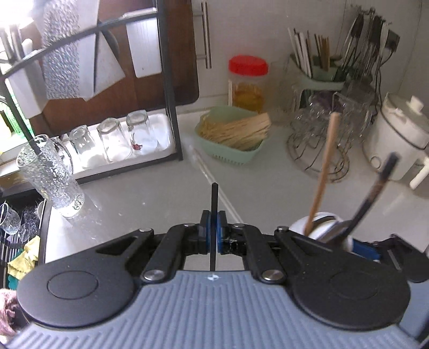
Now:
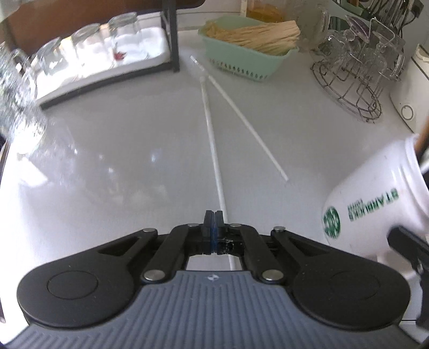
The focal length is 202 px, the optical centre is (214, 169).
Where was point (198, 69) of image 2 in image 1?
[196, 158]
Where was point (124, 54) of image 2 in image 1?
[140, 146]
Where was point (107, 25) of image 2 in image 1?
[125, 121]
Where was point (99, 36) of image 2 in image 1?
[120, 130]
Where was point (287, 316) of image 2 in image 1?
on the gripper
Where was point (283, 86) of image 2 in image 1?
[260, 166]
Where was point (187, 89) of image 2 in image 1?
[189, 177]
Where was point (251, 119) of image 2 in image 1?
[234, 199]
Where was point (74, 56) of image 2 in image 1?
[100, 142]
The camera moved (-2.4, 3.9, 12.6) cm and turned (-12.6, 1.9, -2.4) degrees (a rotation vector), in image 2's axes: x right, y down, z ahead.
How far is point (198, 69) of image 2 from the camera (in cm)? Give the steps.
Same point in image 1: (196, 158)
Lens distortion: too large to triangulate
Depth ≈ 29.7 cm
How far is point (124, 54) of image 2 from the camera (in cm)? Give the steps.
Same point in image 1: (140, 146)
Lens distortion: too large to triangulate
Depth ≈ 26.8 cm
